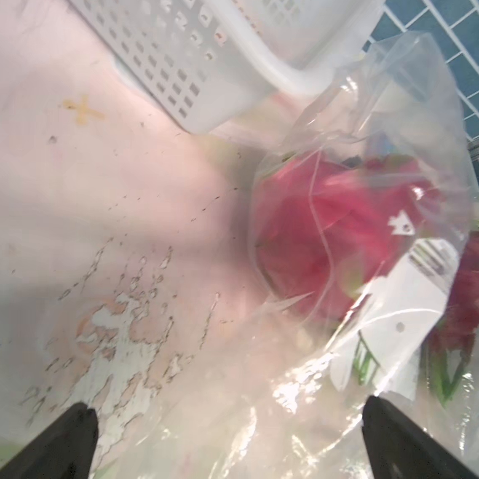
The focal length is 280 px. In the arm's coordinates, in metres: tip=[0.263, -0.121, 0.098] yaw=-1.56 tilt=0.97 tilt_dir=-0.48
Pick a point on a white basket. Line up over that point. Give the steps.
White basket: pixel (194, 62)
Going straight down, the gripper lands at: (142, 383)
Error right in the image: about -0.006 m (measured in the arm's xy plane; from this camera angle, the point appears right of the landing spot)
Error up in the image: about 0.167 m
Image right, in the arm's axes = (cos(yaw), sin(yaw)) = (cos(-1.56), sin(-1.56)) = (0.011, -1.000)
Image up, in the arm's axes = (-sin(yaw), cos(yaw)) = (1.000, 0.011)
Move = error right * image right + error up * image up = -0.006 * (0.011, -1.000) + 0.167 * (1.000, 0.011) = (0.167, 0.008) m
New position = tip + move = (0.263, -0.121) + (0.167, 0.008) = (0.430, -0.113) m
Length of the move = sqrt(0.167^2 + 0.008^2) = 0.167 m
Lined up to begin with (within 0.02 m)? 0.167 >= 0.02, so no
